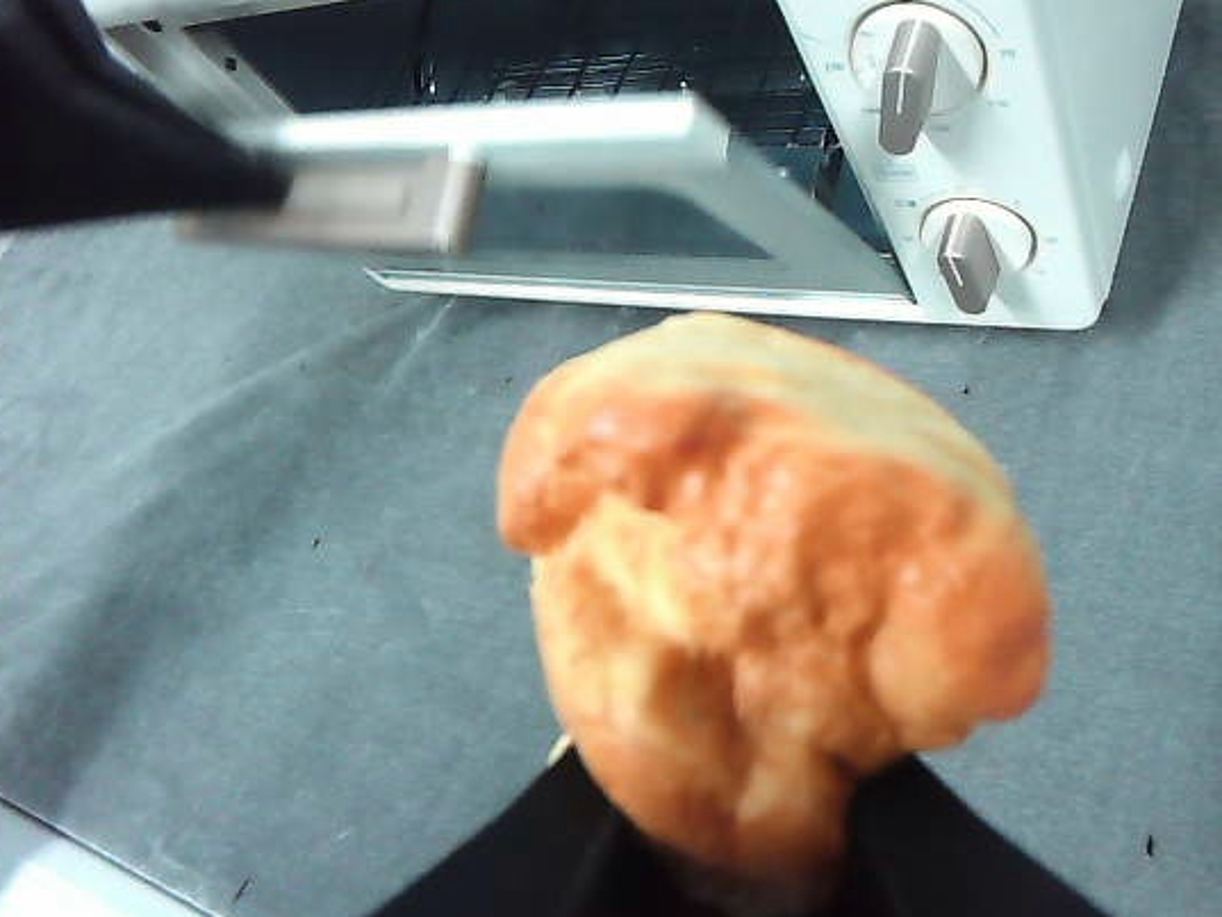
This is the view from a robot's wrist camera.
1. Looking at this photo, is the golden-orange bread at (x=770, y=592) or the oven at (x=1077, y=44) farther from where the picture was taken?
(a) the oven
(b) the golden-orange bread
a
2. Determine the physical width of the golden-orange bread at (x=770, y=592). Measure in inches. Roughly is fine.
2in.
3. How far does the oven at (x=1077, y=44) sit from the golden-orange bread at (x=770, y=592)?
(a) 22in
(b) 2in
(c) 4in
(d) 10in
d
